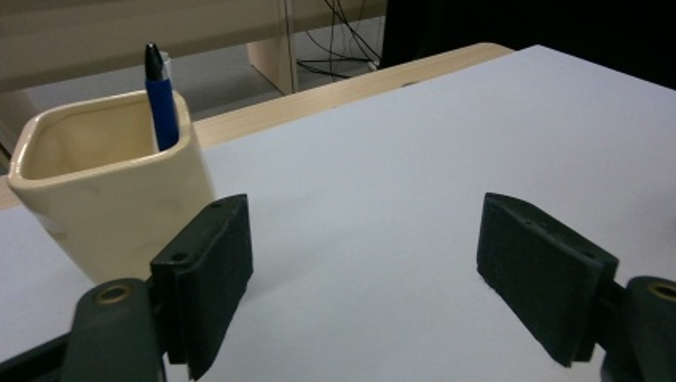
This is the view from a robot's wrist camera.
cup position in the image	<102, 191>
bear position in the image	no bear in view
